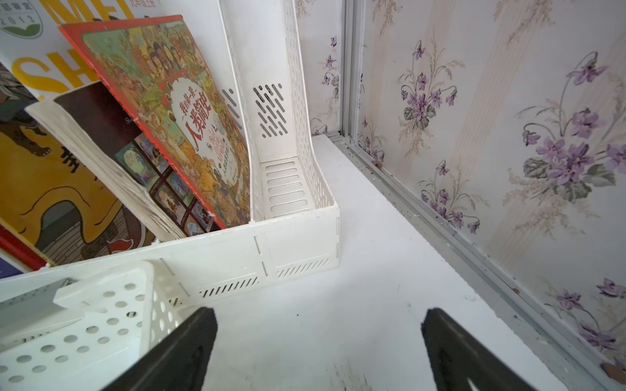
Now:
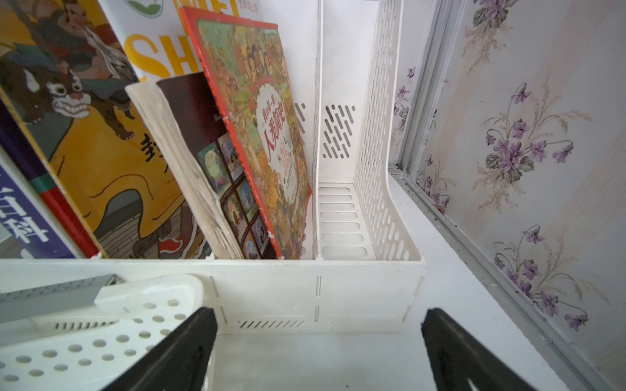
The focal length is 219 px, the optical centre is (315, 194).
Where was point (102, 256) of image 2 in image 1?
[50, 265]
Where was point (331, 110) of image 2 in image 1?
[259, 91]
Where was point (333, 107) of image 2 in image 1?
[260, 87]
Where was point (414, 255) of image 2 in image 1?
[331, 202]
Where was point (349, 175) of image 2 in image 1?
[292, 149]
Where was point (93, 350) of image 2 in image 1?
[66, 346]
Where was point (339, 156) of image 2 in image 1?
[278, 134]
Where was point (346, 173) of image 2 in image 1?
[288, 148]
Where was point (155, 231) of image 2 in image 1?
[100, 235]
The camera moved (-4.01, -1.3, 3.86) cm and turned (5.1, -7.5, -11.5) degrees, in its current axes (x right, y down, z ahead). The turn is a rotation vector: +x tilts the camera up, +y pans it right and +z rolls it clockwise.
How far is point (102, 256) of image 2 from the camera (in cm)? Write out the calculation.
In image 1: (50, 265)
Lens distortion: small
With the camera's turn undone = (50, 265) rotated by (-5.1, 7.5, 11.5) degrees = (98, 230)
Shift in y = 230 − 256 = -26 px
Pixels from centre = 230 − 194 = 36 px
Depth = (focal length × move down − pixels from centre × move ahead) ÷ shift = (219 × (-1.3) − 36 × 3.86) ÷ (-26) = (-284.7 − 138.96) ÷ (-26) = -423.66 ÷ (-26) = 16.3 cm
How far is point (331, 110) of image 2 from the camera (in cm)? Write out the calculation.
In image 1: (259, 91)
Lens distortion: small, but non-square pixels can throw off triangulation
Estimated depth ≈ 35.9 cm
